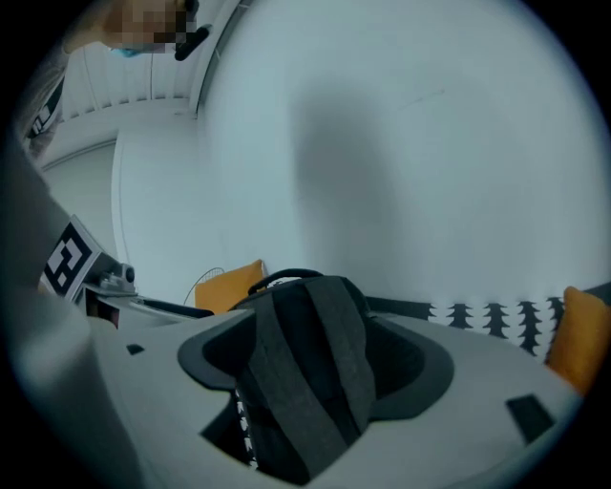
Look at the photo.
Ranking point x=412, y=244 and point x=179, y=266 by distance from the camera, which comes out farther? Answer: Point x=179, y=266 is more distant.
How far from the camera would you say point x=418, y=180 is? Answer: 0.206 meters or so.
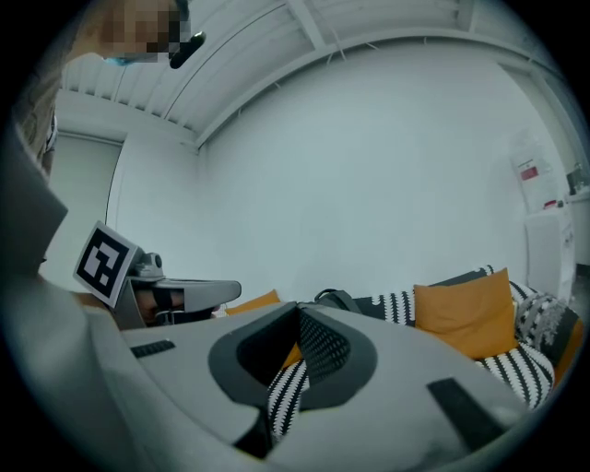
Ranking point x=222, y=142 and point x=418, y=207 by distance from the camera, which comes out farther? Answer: Point x=222, y=142 is more distant.
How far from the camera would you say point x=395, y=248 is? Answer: 0.719 meters or so.
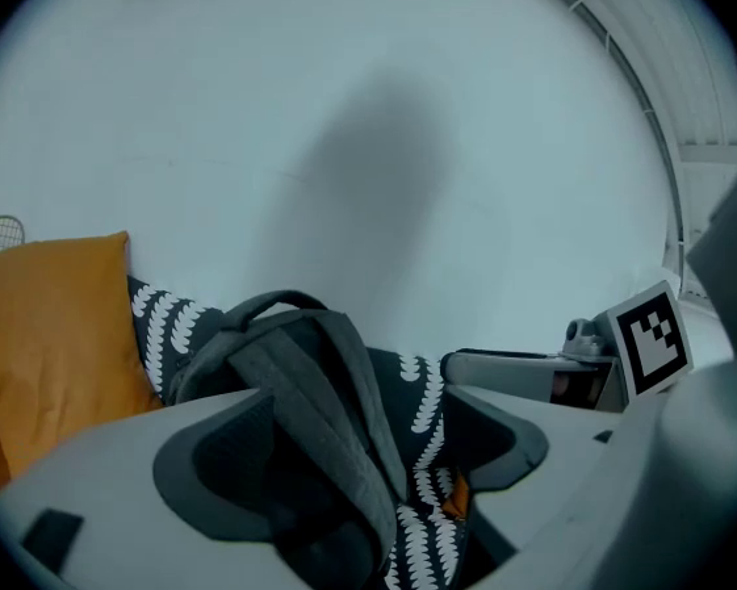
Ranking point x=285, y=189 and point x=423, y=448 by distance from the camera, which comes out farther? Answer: Point x=423, y=448 is more distant.
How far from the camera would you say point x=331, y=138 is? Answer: 0.312 meters or so.
